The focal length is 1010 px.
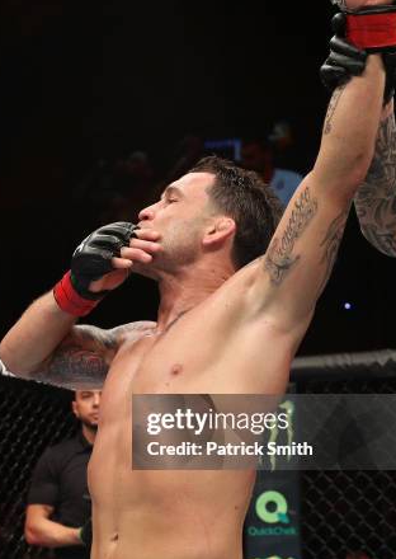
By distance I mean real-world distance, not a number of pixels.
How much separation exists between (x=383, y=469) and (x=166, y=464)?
1330 mm

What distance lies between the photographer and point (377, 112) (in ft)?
5.04

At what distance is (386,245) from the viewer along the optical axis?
5.93 feet

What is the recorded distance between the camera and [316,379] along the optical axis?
10.2 feet

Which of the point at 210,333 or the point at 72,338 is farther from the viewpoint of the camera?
the point at 72,338

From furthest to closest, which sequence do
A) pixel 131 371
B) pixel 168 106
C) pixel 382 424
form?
pixel 168 106
pixel 382 424
pixel 131 371

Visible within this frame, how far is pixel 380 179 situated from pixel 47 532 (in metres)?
1.96

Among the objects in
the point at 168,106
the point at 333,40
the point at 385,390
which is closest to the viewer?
the point at 333,40

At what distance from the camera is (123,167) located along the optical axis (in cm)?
675

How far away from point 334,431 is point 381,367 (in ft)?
1.16

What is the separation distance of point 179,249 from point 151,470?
1.47ft

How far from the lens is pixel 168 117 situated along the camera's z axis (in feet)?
23.0

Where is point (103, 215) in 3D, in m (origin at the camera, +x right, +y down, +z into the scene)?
(-0.62, -0.42, 6.67)

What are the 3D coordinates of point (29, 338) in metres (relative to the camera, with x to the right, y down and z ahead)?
(-0.33, 0.12, 2.00)

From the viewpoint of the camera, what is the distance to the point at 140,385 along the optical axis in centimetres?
177

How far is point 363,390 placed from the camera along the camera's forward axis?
3.22m

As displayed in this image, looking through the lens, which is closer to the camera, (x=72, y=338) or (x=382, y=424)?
(x=72, y=338)

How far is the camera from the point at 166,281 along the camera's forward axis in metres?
1.95

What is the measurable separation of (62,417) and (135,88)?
3585 millimetres

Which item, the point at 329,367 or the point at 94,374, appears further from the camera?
the point at 329,367

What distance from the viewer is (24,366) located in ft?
6.69

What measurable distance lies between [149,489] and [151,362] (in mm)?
238

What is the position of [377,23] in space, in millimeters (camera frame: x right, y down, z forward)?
(265, -378, 1511)
